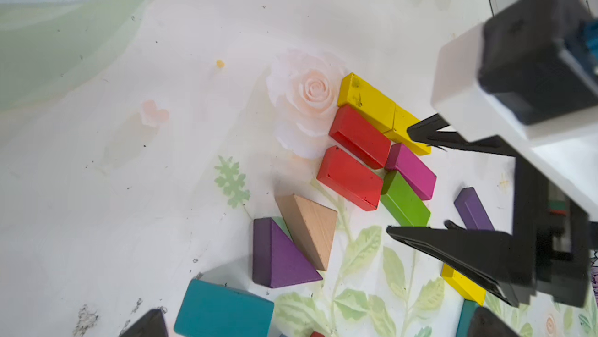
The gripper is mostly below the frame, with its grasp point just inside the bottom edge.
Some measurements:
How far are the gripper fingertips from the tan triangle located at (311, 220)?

Around 12.6 cm, I'd say.

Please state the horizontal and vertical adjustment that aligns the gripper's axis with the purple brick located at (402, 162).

Aligning the claw with the purple brick located at (402, 162) in the gripper frame takes 8.1 cm right and 5.9 cm down.

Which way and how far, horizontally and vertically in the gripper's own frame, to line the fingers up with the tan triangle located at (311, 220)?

The sideways and vertical offset from the gripper's axis to the tan triangle located at (311, 220) is 0.8 cm left and 5.2 cm down.

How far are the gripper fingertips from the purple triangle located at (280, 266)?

Around 11.0 cm, I'd say.

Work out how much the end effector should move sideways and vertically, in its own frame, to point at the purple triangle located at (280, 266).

The gripper should go 2.7 cm left and 6.4 cm down.

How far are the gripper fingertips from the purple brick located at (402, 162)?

Around 23.2 cm, I'd say.

